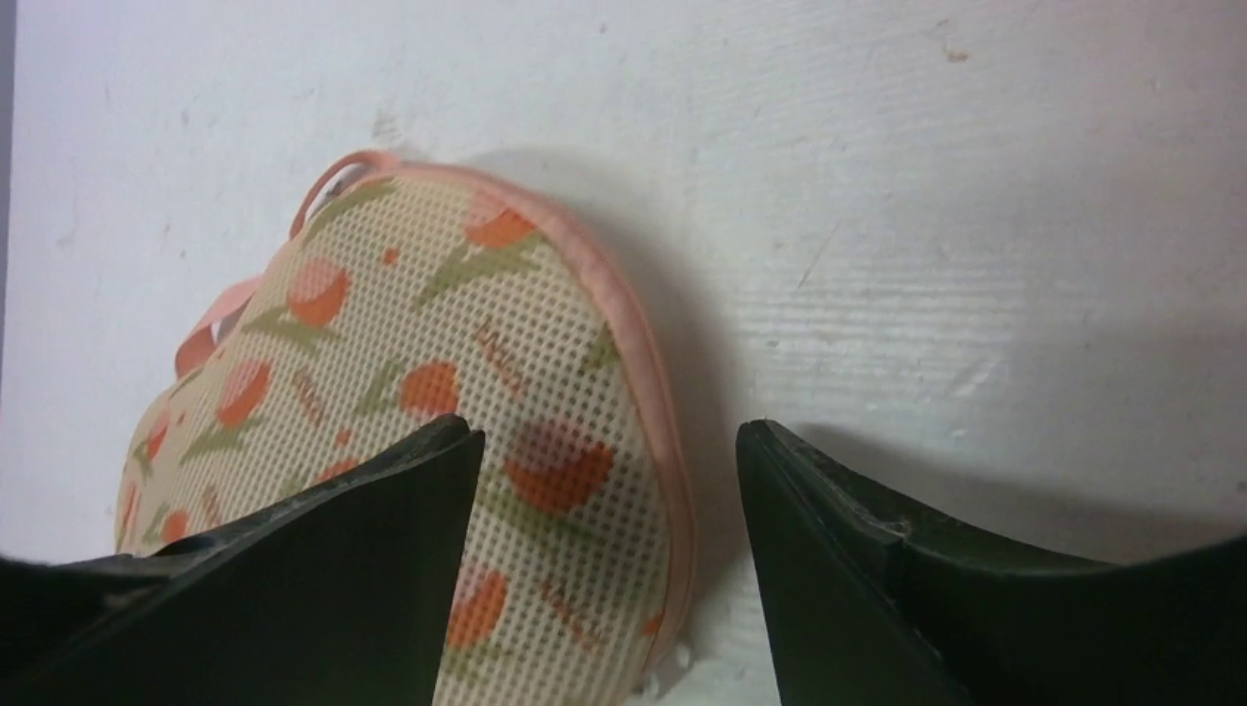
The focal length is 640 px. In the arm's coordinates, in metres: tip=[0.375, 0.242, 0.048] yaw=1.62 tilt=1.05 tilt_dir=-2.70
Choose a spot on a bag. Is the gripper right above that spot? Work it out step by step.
Bag: at (438, 302)
Spot straight below the gripper: (609, 430)
Gap right in the picture ~ -0.051 m
Gap up in the picture ~ 0.034 m
Picture right, in the arm's axes = (cos(yaw), sin(yaw)) = (cos(1.62), sin(1.62)) = (-0.049, 0.999)
Picture up, in the arm's axes = (-sin(yaw), cos(yaw)) = (-0.999, -0.049)
Move = gap right * picture right + gap up * picture up = -0.051 * (-0.049, 0.999) + 0.034 * (-0.999, -0.049) = (-0.031, -0.053) m
New position = tip + move = (0.375, 0.242) + (-0.031, -0.053) = (0.344, 0.189) m
Distance to move = sqrt((-0.031)**2 + (-0.053)**2) = 0.061 m
Lined up (within 0.02 m)? 0.061 >= 0.02, so no
